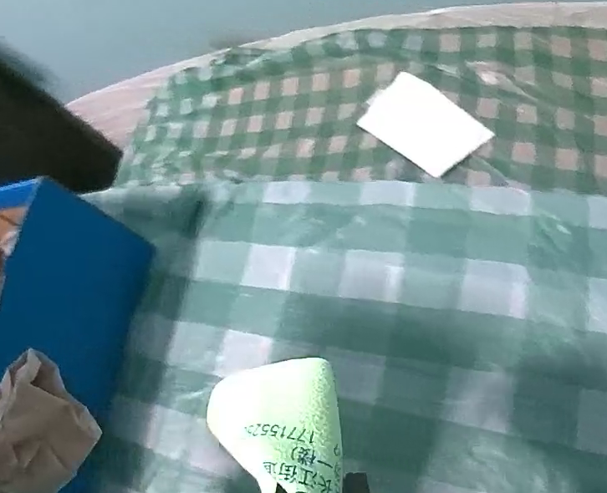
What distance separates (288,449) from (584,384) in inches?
6.85

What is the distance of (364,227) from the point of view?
12.05 inches

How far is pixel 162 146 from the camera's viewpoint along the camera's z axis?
0.977 m

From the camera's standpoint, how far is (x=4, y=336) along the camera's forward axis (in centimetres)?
26.3

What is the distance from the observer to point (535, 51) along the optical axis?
0.689 meters

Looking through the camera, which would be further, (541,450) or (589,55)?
(589,55)

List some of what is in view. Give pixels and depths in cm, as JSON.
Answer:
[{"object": "light green cloth", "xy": [285, 424], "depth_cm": 11.5}, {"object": "box", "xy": [63, 286], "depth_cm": 30.5}]

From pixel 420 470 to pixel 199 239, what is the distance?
21.7 centimetres

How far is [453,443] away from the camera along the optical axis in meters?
0.230

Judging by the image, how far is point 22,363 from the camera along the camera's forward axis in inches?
6.32

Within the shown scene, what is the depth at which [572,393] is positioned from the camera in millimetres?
215

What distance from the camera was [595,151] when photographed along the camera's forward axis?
2.008 ft

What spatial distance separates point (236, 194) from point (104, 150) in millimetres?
1115

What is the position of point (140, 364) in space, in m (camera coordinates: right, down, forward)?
(-0.113, 0.078, 0.337)

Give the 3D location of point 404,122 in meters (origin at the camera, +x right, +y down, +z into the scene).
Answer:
(0.145, -0.188, 0.742)

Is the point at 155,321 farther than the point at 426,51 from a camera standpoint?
No

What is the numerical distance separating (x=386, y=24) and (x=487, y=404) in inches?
29.22

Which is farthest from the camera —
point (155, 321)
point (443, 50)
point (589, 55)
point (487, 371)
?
point (443, 50)
